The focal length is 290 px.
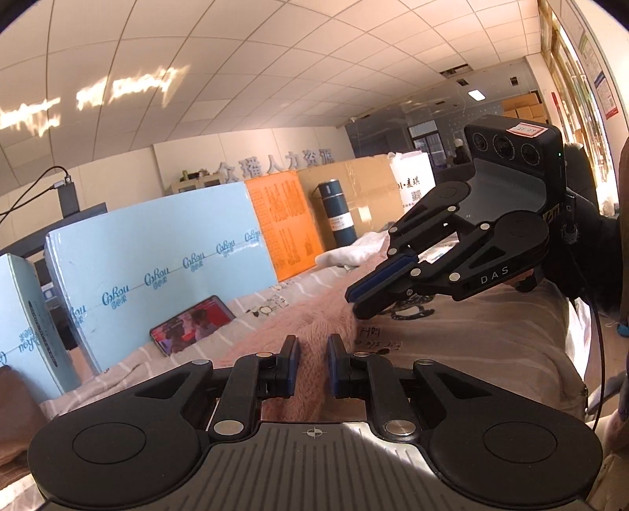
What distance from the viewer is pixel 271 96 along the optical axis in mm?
3638

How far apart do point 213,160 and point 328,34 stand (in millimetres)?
2708

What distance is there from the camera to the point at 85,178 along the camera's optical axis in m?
2.945

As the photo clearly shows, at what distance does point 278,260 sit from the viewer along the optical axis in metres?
0.783

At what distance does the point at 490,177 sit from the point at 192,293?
0.506 meters

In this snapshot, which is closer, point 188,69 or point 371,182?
point 371,182

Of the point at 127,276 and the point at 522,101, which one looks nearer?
the point at 127,276

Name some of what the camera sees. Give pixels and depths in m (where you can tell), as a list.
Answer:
- pink sweater (311, 326)
- bedsheet (491, 334): 0.217 m

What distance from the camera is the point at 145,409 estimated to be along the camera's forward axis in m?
0.060

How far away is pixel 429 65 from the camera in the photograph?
3548 mm

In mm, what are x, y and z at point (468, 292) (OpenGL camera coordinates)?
(90, -13, -158)

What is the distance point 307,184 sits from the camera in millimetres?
843

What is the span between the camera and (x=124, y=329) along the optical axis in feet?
1.309

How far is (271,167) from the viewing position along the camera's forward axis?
5.019 m

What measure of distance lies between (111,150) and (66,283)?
402.4cm

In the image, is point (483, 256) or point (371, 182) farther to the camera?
point (371, 182)

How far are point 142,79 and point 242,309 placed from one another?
2.796 meters

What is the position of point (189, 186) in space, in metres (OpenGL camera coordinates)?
(-1.771, 1.171, -3.733)
